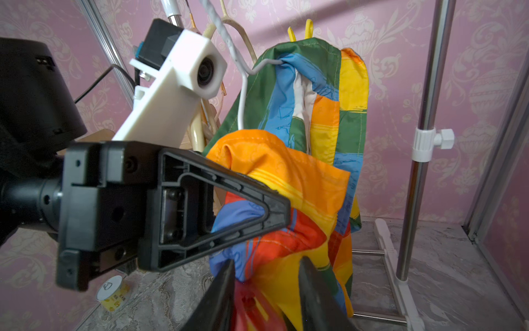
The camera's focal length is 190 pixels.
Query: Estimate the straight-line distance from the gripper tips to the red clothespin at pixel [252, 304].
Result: 20 millimetres
